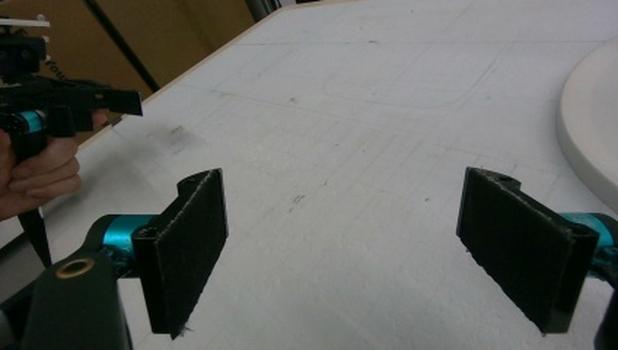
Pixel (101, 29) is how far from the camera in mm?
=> 1552 mm.
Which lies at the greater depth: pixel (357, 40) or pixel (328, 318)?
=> Pixel (357, 40).
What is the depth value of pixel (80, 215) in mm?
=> 321 mm.
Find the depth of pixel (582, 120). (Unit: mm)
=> 162 mm.
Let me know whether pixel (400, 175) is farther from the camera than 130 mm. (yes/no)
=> Yes.
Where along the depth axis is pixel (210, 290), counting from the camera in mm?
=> 189 mm.
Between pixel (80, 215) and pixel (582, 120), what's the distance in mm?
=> 412 mm.
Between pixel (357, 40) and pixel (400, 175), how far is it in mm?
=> 245 mm.
